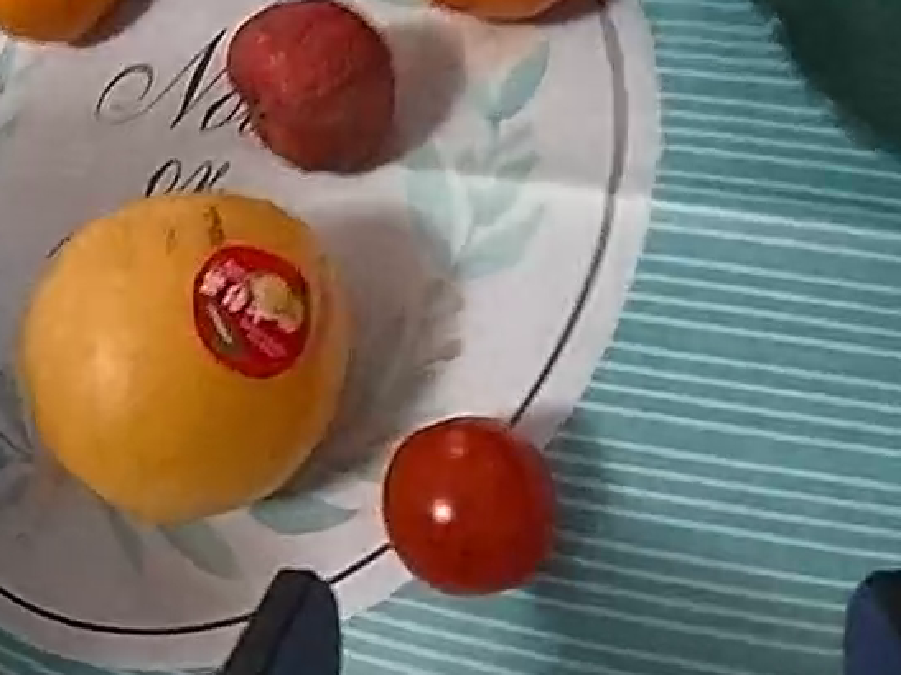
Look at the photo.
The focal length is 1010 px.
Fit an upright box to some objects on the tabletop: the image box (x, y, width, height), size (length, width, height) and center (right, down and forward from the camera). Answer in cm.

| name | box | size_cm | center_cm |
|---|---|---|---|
| yellow round fruit | [20, 194, 329, 330] | [5.0, 4.4, 4.8] | [-3.9, 0.7, 16.3] |
| red cherry tomato | [382, 417, 175, 177] | [2.5, 2.4, 2.3] | [0.5, 2.7, 15.6] |

